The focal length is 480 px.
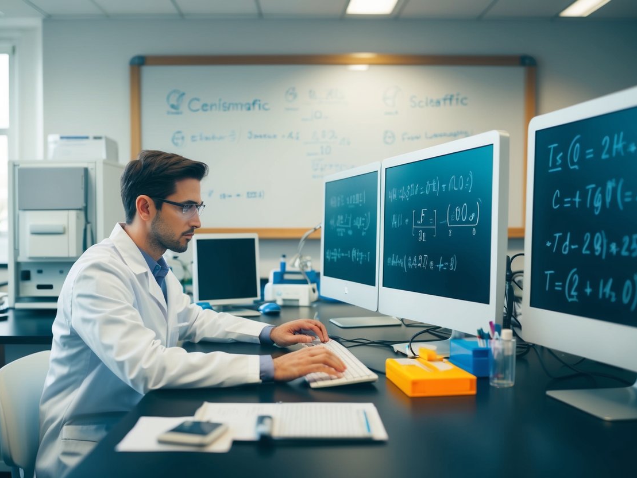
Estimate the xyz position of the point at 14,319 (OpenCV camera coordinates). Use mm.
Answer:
(-1246, 328, 1979)

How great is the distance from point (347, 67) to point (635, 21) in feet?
6.48

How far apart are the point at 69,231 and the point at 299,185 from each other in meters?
1.47

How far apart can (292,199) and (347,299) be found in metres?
1.64

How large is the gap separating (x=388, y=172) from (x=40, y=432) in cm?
113

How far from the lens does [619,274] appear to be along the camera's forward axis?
0.77 metres

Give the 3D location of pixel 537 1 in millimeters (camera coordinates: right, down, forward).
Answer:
(1337, -1447, 2879)

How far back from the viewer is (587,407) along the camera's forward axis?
31.6 inches

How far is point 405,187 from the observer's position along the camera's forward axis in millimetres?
1312

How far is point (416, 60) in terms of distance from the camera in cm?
313

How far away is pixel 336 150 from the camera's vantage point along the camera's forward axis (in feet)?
10.4

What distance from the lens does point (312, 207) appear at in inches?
125

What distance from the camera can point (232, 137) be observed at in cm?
316

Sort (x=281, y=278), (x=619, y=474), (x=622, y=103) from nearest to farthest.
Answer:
1. (x=619, y=474)
2. (x=622, y=103)
3. (x=281, y=278)

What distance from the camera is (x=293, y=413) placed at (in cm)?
79

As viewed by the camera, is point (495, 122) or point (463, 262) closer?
point (463, 262)

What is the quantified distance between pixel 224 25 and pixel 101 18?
31.5 inches

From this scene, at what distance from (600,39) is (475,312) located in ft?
10.0

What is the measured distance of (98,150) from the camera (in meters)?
2.48

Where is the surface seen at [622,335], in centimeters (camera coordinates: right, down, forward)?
(49, 15, 75)

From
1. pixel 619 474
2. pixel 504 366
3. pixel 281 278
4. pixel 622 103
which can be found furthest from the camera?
pixel 281 278

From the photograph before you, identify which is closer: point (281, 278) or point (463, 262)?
point (463, 262)
